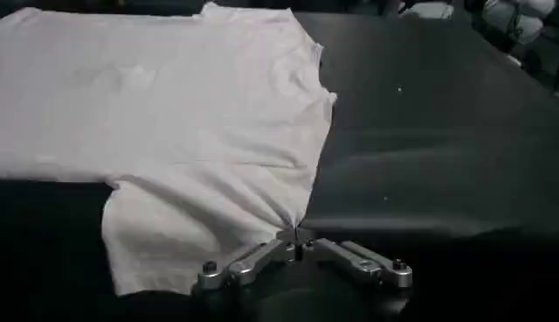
Input: cloth visible? Return a boolean.
Output: True
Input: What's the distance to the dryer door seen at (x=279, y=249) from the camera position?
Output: The camera can't see the dryer door from here.
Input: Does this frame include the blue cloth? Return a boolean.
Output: False
